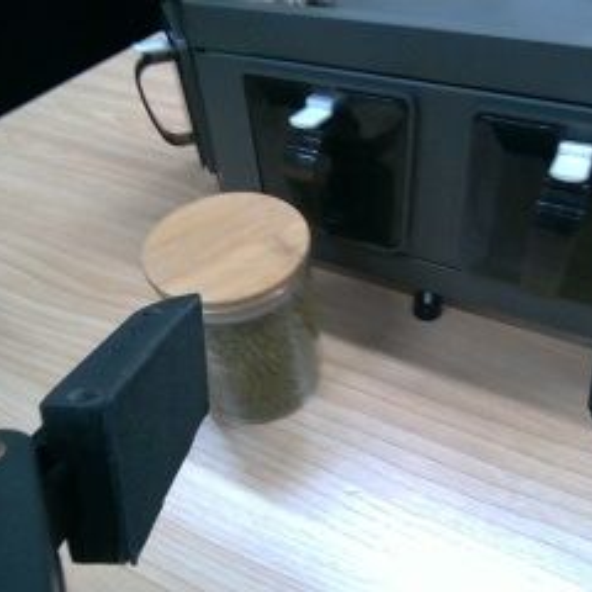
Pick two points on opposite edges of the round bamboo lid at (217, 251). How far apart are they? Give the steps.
Actual size ≈ 6.6 cm
Opposite edges: (144, 251), (307, 251)
Apparent size = 307 - 144 = 163 px
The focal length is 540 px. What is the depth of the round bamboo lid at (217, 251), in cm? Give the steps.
Distance = focal length * actual size / apparent size = 540 * 6.6 / 163 = 21.9 cm
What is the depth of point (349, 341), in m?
0.289
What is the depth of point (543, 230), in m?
0.197
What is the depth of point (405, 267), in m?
0.281
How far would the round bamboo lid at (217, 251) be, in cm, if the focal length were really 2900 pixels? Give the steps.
Distance = focal length * actual size / apparent size = 2900 * 6.6 / 163 = 117.4 cm
